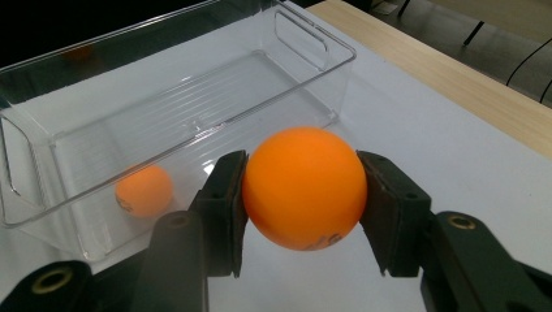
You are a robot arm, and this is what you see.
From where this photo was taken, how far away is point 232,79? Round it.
Somewhere near 0.33 metres.
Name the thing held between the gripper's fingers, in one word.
Ball
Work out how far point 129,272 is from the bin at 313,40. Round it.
roughly 0.25 metres
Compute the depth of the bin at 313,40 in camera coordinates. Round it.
Estimated at 0.27 metres.
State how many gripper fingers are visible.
There are two gripper fingers visible.
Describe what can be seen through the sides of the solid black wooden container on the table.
The container is actually clear plastic.
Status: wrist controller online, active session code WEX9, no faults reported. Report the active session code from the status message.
The active session code is WEX9.
